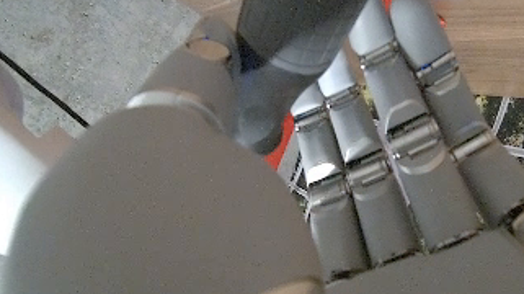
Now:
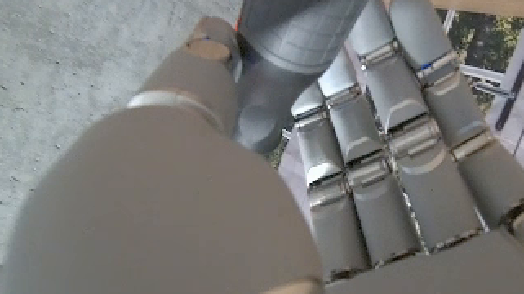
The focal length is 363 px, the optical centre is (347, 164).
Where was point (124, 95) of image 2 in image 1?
hidden
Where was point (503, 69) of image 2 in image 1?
out of view
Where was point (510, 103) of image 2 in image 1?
out of view
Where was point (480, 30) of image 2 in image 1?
out of view
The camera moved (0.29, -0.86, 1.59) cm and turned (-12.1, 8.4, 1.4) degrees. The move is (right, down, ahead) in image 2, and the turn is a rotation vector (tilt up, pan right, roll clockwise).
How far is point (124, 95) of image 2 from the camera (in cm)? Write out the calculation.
Same point in image 1: hidden, so can't triangulate
Estimated depth ≈ 82.4 cm
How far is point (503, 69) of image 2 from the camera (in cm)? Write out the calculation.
Same point in image 1: out of view, so can't triangulate
Estimated depth ≈ 50.2 cm
